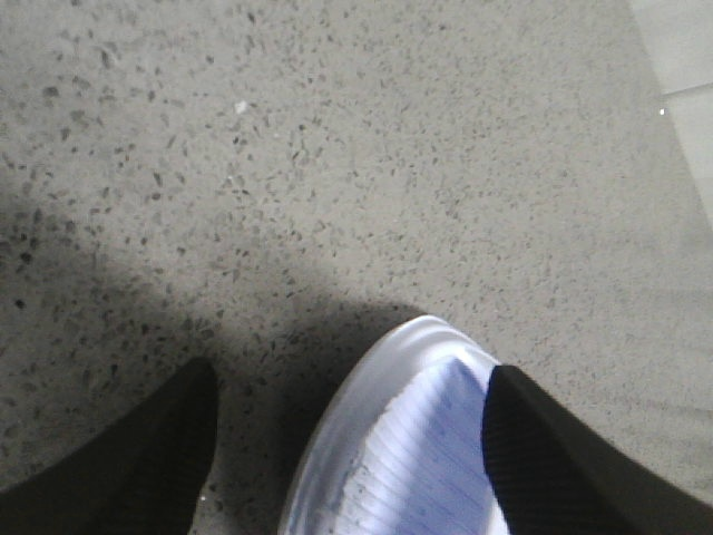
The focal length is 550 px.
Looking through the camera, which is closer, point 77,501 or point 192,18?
point 77,501

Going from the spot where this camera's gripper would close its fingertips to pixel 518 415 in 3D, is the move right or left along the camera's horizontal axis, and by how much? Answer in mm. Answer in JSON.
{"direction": "right", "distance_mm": 29}

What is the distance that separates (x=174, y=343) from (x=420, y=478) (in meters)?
0.082

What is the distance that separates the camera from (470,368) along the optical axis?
0.171 metres

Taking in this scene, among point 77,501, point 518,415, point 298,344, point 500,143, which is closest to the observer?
point 77,501

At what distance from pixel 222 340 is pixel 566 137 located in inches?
8.43

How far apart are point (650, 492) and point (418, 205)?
0.436 ft

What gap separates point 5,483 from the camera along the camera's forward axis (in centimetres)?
10.6

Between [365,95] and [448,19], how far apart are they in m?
0.060

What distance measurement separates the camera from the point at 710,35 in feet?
1.182

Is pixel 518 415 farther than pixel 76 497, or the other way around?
pixel 518 415

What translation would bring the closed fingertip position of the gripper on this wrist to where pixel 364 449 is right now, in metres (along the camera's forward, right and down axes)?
(0.017, 0.002, 0.016)

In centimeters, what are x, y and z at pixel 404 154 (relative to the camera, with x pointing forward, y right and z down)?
(19.2, 1.7, -3.2)

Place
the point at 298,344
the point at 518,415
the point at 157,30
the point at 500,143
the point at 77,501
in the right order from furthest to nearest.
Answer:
the point at 500,143, the point at 298,344, the point at 157,30, the point at 518,415, the point at 77,501

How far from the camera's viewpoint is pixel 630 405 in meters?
0.329

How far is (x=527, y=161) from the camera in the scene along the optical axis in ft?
0.828

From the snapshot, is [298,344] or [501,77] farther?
[501,77]

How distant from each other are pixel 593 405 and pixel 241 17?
0.846 ft

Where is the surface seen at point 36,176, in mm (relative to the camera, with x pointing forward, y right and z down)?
(111, -64, -14)

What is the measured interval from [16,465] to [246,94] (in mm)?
99

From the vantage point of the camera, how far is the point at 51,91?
4.49 inches

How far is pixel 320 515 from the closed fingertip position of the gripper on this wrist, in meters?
0.029

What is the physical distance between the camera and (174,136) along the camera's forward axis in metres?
0.132

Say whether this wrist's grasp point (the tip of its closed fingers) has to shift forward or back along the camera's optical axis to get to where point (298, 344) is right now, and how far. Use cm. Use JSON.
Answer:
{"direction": "forward", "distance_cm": 4.0}

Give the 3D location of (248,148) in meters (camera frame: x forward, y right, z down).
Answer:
(0.147, -0.029, -0.026)

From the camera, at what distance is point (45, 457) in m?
0.111

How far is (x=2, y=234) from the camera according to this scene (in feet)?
0.351
